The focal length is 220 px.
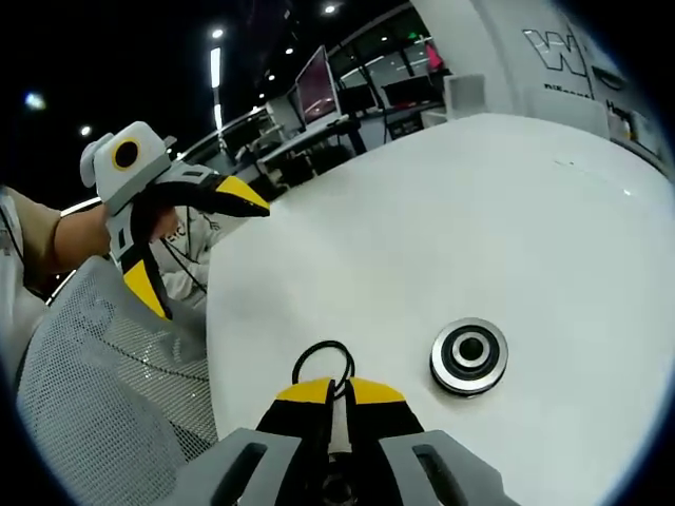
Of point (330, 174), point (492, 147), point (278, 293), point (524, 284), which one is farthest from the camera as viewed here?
point (330, 174)

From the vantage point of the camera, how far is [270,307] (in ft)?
0.67

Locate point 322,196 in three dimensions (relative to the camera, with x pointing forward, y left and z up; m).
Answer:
(0.384, 0.032, 0.127)

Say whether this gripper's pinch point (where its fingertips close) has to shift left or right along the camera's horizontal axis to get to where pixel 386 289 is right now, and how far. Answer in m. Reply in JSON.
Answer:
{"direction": "right", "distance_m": 0.032}

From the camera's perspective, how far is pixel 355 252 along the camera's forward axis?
0.718 feet

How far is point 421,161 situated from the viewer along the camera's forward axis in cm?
35.8

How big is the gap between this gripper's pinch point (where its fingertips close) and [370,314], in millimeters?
46

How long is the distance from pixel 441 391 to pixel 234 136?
145.75 inches

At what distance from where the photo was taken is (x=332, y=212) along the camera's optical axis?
313 millimetres

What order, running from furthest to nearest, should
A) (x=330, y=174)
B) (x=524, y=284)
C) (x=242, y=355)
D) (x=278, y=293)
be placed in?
1. (x=330, y=174)
2. (x=278, y=293)
3. (x=242, y=355)
4. (x=524, y=284)

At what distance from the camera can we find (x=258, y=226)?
402 millimetres

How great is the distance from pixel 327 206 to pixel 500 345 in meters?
0.30

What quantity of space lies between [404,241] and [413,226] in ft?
0.09

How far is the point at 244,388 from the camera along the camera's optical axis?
0.466 ft

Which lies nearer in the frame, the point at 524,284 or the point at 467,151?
the point at 524,284

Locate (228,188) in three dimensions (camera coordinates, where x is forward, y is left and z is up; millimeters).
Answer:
(142, 82, 58)

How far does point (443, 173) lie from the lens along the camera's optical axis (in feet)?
0.95

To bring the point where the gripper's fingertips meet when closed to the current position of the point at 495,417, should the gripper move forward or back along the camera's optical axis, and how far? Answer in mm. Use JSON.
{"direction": "back", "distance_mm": 53}

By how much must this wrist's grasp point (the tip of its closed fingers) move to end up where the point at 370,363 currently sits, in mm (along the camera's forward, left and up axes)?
(2, -15, 3)

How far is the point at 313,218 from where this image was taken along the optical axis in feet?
1.06

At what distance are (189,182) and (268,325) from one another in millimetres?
142

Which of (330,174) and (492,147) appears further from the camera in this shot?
(330,174)

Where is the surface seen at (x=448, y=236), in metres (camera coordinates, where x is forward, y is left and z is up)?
(0.185, -0.099, 0.028)

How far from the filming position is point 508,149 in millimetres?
294

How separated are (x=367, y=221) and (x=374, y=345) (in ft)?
0.52

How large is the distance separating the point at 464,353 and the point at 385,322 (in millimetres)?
64

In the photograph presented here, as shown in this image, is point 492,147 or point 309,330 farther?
point 492,147
